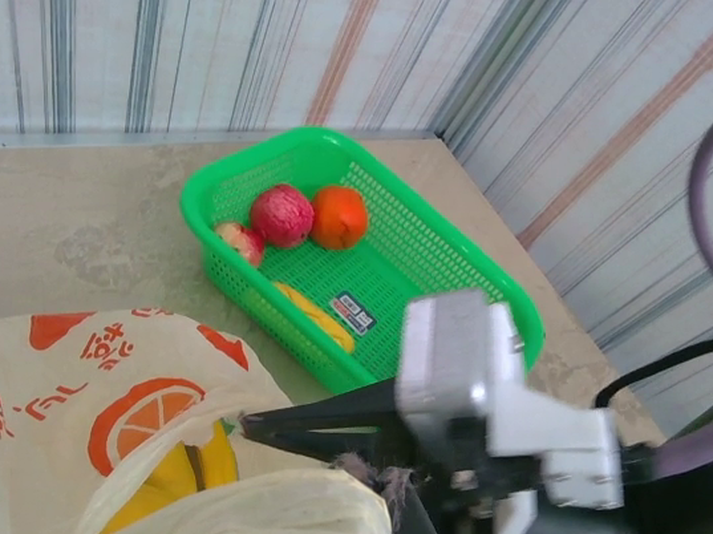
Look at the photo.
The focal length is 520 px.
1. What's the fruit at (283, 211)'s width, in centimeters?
6.7 centimeters
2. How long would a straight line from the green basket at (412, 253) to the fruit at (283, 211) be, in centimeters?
17.6 centimeters
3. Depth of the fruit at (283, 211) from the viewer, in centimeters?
56.1 centimeters
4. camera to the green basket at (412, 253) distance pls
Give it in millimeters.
652 millimeters
